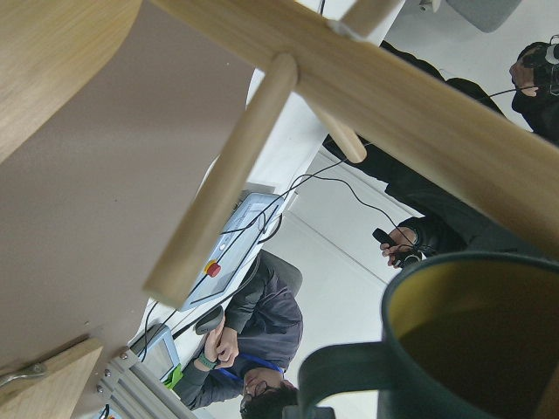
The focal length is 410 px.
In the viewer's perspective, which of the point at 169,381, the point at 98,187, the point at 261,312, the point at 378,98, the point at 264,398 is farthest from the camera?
the point at 261,312

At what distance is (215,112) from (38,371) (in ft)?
0.910

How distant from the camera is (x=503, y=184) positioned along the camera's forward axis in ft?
0.346

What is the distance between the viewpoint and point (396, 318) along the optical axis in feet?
0.475

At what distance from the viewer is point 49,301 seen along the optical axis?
0.324 meters

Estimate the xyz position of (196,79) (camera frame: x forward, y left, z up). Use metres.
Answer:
(0.303, 0.063, 0.099)

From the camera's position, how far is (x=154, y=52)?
25.2cm

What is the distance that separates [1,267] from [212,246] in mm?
230

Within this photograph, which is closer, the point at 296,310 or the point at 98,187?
the point at 98,187

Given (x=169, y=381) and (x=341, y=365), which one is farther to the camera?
(x=169, y=381)

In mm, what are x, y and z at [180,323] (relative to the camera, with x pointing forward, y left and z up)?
(967, 237, -266)

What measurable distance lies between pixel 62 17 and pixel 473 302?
20.9 centimetres

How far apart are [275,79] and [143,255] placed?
0.329 meters

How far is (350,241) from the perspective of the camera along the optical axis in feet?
7.983

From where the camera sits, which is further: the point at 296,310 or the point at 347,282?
the point at 347,282

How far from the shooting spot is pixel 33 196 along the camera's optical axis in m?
0.244

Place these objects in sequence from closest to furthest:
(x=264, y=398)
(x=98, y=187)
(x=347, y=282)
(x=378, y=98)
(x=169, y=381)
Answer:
(x=378, y=98) < (x=98, y=187) < (x=169, y=381) < (x=264, y=398) < (x=347, y=282)

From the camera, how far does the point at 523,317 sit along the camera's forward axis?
0.466 ft

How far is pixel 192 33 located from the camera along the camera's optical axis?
26.9 centimetres

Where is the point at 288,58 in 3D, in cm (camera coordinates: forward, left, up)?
(12.0, -0.3, 4.6)

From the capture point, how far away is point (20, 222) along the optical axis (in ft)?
0.816

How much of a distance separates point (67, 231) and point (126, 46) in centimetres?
13.9

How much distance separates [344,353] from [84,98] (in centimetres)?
20.1
